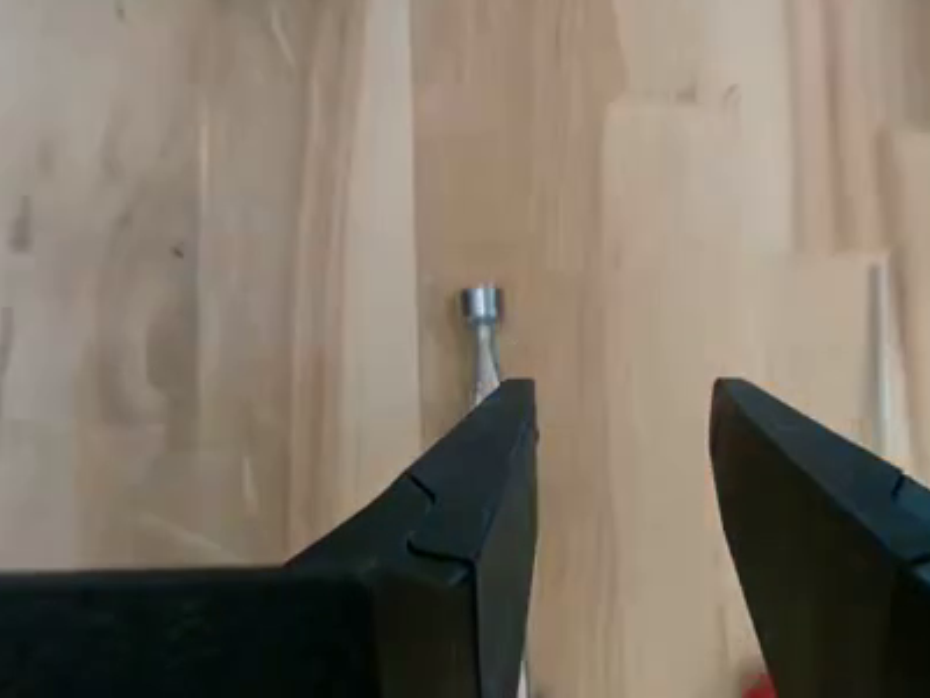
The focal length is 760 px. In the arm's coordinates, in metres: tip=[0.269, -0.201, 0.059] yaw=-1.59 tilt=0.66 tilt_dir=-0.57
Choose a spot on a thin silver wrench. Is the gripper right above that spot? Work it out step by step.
Thin silver wrench: at (482, 308)
Going straight down, the gripper lands at: (503, 426)
Offset right in the picture ≈ -0.006 m
Offset up in the picture ≈ 0.025 m
Picture right, in the arm's axes = (cos(yaw), sin(yaw)) = (cos(-1.59), sin(-1.59)) = (-0.019, -1.000)
Picture up, in the arm's axes = (-sin(yaw), cos(yaw)) = (1.000, -0.019)
Move = offset right × picture right + offset up × picture up = -0.006 × (-0.019, -1.000) + 0.025 × (1.000, -0.019) = (0.025, 0.006) m
New position = tip + move = (0.269, -0.201) + (0.025, 0.006) = (0.294, -0.195) m
Length of the move = √(0.025² + 0.006²) = 0.026 m
Lined up (within 0.02 m)? 0.026 ≥ 0.02, so no
